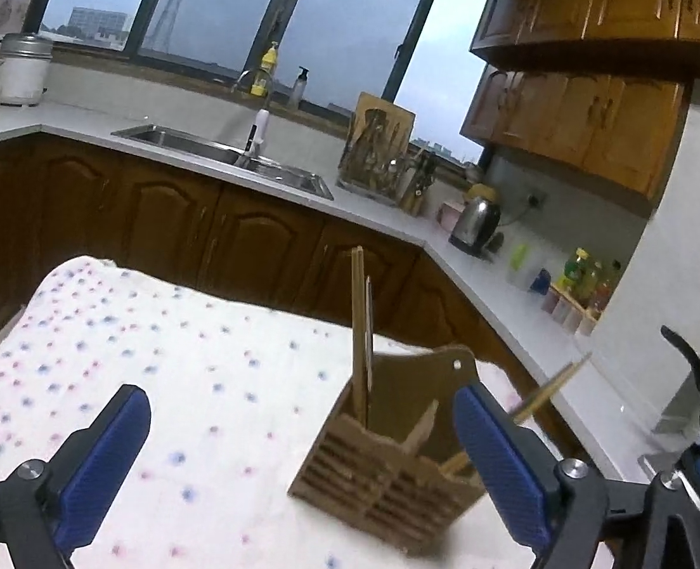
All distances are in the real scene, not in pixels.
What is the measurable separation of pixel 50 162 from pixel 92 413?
1146mm

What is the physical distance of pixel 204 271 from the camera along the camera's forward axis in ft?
4.142

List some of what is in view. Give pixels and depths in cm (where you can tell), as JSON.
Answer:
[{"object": "knife rack", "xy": [382, 155], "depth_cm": 159.6}, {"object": "slatted wooden utensil holder", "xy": [392, 484], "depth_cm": 28.5}, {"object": "sink", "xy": [227, 155]}, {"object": "kettle", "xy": [477, 224], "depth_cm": 143.2}, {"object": "white dotted cloth", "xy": [182, 389], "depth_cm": 37.5}]

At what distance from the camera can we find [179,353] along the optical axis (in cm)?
41.8

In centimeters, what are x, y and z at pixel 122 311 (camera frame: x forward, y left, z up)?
(43.1, 28.4, -3.5)

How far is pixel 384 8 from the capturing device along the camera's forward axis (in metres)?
1.617

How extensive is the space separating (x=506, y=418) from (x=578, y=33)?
142.9 cm

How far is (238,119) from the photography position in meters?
1.560

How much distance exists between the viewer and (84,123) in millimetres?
1085

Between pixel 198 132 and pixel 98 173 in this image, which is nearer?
pixel 98 173

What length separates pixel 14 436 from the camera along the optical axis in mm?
218

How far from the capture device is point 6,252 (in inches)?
36.84

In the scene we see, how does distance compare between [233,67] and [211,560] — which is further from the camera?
[233,67]

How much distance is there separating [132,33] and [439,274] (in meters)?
1.774

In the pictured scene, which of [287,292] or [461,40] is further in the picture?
[461,40]

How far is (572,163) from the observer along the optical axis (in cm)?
109.6

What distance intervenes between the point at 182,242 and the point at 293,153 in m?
0.717

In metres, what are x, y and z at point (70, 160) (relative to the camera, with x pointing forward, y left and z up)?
(0.993, 0.901, 0.411)
